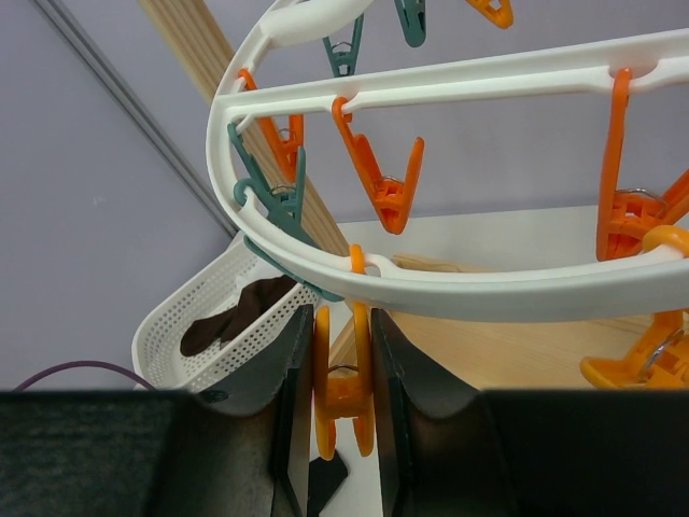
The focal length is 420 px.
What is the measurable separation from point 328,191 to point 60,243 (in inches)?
19.75

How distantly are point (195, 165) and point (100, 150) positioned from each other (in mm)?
194

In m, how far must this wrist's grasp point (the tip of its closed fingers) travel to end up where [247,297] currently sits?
0.66

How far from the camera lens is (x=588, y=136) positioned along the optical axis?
22.94 inches

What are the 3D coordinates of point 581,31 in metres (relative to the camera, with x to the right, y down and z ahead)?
(0.275, -0.272, 0.491)

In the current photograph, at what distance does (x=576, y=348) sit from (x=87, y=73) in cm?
94.0

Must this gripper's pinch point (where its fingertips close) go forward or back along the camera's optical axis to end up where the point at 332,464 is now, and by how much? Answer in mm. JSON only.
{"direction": "forward", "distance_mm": 387}

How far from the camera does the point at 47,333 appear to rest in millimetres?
733

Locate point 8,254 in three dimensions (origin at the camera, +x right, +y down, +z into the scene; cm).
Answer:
(-55.9, -1.4, 68.3)

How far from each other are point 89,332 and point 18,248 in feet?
0.64

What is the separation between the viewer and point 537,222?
2.232ft

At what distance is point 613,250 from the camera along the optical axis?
0.16 m

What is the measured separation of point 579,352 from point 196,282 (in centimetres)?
67.2

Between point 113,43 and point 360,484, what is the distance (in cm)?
83.6

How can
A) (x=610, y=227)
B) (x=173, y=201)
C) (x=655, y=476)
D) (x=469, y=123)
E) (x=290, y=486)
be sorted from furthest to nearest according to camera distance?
(x=173, y=201)
(x=469, y=123)
(x=610, y=227)
(x=290, y=486)
(x=655, y=476)

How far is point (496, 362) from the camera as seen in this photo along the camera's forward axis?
54.5 centimetres

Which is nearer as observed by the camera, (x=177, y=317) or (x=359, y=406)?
(x=359, y=406)

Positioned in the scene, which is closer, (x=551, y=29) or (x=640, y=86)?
(x=640, y=86)

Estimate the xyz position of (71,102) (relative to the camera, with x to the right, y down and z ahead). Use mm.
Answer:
(-508, -293, 763)

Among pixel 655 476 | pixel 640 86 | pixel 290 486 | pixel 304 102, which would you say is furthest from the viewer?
pixel 304 102

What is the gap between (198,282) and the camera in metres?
0.84

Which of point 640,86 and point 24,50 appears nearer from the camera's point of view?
point 640,86

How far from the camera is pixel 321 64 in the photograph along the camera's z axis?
645 mm

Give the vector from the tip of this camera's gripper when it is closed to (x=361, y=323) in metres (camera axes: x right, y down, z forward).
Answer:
(0.006, -0.001, -0.020)

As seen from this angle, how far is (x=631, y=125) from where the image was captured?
1.811 feet

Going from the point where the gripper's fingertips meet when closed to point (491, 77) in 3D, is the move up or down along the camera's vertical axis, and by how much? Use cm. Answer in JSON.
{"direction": "up", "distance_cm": 8.3}

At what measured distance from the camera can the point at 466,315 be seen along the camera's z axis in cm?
11.6
